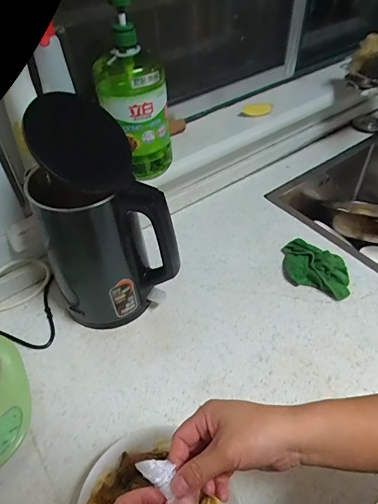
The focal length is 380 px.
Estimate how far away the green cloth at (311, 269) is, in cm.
67.4
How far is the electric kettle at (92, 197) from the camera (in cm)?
54.3
